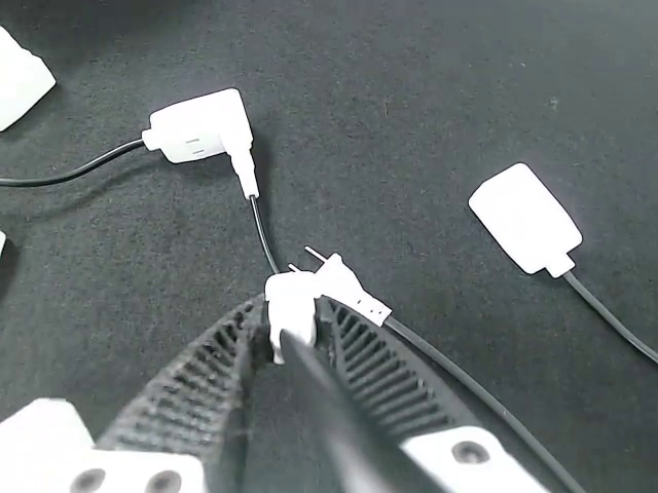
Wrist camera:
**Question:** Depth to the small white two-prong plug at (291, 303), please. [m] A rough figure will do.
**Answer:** 0.13 m

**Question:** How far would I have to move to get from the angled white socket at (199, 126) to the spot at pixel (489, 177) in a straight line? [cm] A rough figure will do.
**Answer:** 16 cm

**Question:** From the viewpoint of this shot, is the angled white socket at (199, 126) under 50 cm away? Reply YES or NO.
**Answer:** YES

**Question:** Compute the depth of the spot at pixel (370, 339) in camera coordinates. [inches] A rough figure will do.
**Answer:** 4 in

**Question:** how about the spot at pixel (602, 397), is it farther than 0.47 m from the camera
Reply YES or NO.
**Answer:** NO

